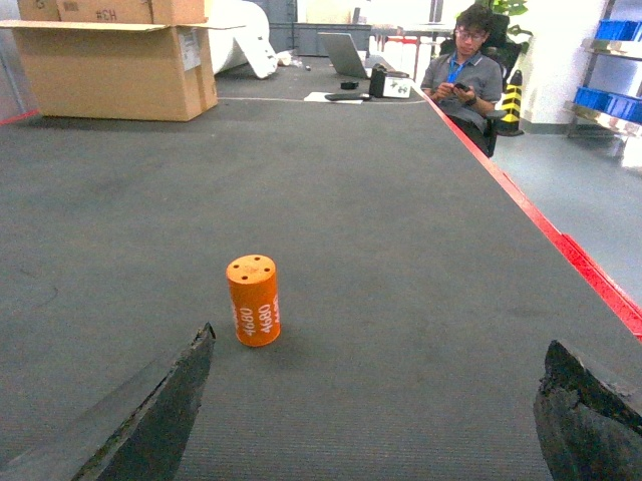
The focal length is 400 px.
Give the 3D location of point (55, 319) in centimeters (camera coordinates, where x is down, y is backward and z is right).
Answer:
(7.4, -42.9, -29.1)

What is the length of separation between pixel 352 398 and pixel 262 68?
184.3 centimetres

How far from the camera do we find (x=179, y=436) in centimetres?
8.4

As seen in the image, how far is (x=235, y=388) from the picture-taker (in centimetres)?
35.7

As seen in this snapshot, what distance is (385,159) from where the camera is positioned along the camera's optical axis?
3.020 feet

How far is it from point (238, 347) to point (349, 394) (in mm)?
121

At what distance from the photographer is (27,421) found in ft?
1.074

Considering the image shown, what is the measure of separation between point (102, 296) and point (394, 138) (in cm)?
81.9

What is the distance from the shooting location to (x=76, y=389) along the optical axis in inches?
13.92

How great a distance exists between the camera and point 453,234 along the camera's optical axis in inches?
24.25

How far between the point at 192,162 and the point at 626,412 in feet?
2.947

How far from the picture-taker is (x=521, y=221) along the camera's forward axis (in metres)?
0.659

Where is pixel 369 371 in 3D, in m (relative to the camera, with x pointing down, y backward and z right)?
(0.114, -0.376, 0.039)

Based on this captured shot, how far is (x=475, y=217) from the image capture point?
0.672m

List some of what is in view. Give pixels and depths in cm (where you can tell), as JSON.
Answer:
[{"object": "orange cap", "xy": [253, 301], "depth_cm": 36.7}, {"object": "laptop", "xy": [346, 55]}, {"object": "steel shelf", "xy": [601, 117]}]

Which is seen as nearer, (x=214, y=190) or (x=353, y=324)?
(x=353, y=324)

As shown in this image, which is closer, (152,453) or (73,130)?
(152,453)

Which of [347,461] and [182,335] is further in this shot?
[182,335]
